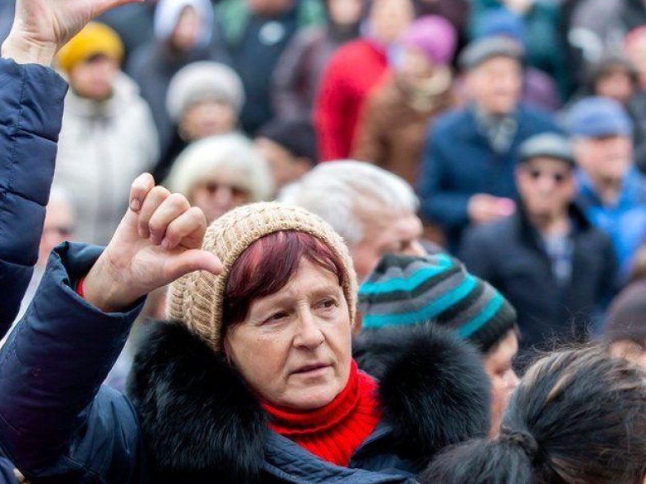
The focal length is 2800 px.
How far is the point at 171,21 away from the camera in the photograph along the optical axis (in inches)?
772

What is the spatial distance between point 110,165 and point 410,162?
1807 mm

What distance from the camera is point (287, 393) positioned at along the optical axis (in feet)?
18.9

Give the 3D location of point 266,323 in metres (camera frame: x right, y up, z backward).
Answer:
(-0.12, -0.17, -5.77)

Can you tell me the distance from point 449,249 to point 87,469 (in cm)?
1039

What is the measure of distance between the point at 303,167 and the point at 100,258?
39.6 feet

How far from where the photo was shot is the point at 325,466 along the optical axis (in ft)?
18.0

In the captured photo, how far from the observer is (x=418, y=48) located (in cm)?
1740

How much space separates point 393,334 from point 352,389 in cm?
36

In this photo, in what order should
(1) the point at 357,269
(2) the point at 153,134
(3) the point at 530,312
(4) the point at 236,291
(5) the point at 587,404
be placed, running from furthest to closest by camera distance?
(2) the point at 153,134 > (3) the point at 530,312 > (1) the point at 357,269 > (4) the point at 236,291 > (5) the point at 587,404

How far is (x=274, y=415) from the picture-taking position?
5.77 metres

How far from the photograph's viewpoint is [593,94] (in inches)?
759

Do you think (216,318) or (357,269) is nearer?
(216,318)

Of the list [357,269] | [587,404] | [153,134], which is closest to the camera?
[587,404]

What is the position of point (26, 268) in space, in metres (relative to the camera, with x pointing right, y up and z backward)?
(-0.54, -0.05, -5.12)

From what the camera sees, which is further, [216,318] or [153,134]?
[153,134]

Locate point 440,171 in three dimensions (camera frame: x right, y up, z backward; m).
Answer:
(0.66, 0.40, -15.68)

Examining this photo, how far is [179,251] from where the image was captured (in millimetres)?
4988

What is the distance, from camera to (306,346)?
225 inches

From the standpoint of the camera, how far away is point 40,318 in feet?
16.2

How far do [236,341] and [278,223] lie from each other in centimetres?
26

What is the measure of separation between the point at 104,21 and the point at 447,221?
25.2ft

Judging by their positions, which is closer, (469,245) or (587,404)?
(587,404)
